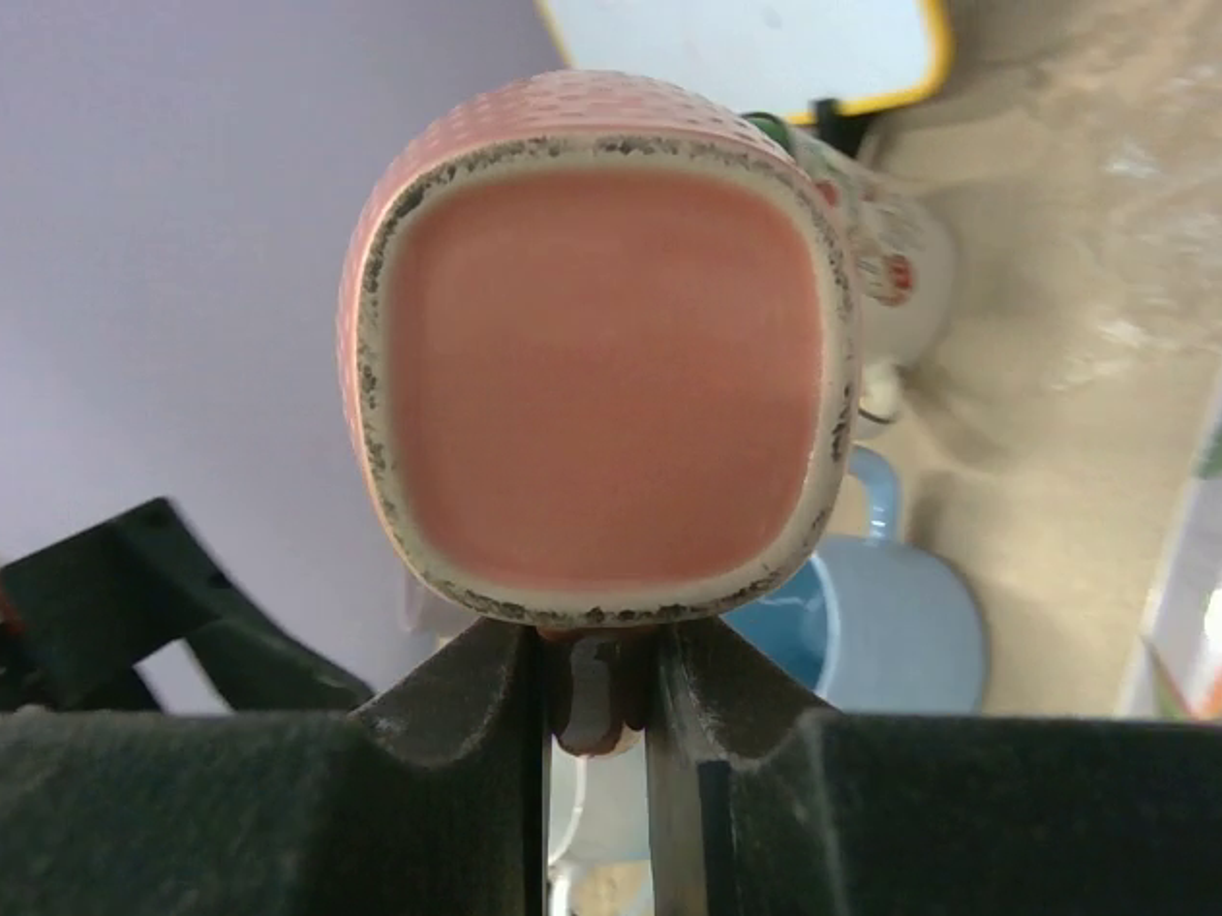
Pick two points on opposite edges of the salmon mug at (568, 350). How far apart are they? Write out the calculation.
Actual size ≈ 5.3 cm
Endpoints: (339, 350), (866, 350)
Apparent size = 866 - 339 = 527 px
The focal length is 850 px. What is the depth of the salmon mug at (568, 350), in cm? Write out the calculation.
Distance = focal length · actual size / apparent size = 850 · 5.3 / 527 = 8.5 cm
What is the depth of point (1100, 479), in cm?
31.7
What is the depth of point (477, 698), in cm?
8.2
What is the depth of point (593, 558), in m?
0.09
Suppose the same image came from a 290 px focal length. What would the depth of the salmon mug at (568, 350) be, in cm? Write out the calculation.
Distance = focal length · actual size / apparent size = 290 · 5.3 / 527 = 2.9 cm
